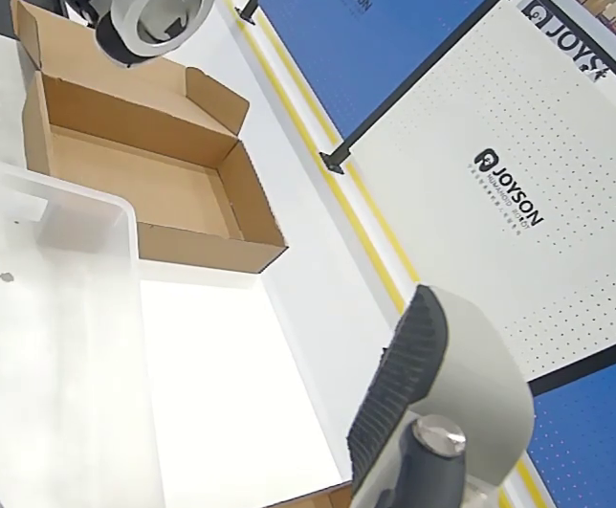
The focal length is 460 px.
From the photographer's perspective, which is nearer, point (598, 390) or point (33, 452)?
point (33, 452)

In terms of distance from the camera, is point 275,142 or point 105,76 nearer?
point 105,76

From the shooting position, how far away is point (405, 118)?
7.500 ft

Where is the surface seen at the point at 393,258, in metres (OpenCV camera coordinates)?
(0.377, 0.047, 2.313)

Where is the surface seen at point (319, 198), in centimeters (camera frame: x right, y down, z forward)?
(4.3, -24.5, 236.8)

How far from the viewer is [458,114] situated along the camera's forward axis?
2147mm

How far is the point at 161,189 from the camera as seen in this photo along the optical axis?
0.61 meters

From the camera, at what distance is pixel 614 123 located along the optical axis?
187.5 cm

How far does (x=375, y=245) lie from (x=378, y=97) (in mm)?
723

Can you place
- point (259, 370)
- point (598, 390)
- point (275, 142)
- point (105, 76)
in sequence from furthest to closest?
point (275, 142)
point (598, 390)
point (105, 76)
point (259, 370)

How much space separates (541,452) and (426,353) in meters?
2.02

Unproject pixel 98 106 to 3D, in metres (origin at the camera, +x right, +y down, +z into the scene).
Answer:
(-0.278, -0.193, 0.578)

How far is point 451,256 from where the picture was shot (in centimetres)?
211.2

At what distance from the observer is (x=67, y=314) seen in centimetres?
40.8

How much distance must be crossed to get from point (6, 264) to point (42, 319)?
65mm

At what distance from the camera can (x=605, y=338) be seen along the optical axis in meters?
1.80

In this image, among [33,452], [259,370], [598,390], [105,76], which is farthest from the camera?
[598,390]

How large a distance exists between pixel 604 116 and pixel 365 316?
1.12m

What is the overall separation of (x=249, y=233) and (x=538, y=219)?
1575mm

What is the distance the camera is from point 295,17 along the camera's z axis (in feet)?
8.97

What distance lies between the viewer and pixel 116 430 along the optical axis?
350 millimetres

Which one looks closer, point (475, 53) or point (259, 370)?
point (259, 370)

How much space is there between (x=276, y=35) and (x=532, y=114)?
1.52 meters
